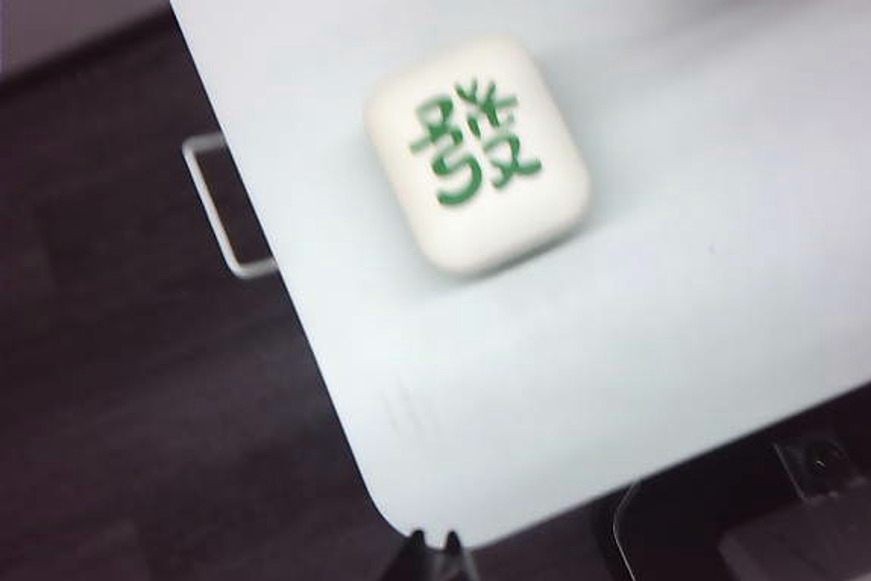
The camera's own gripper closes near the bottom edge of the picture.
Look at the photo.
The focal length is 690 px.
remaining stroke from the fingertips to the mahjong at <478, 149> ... 22.8 cm
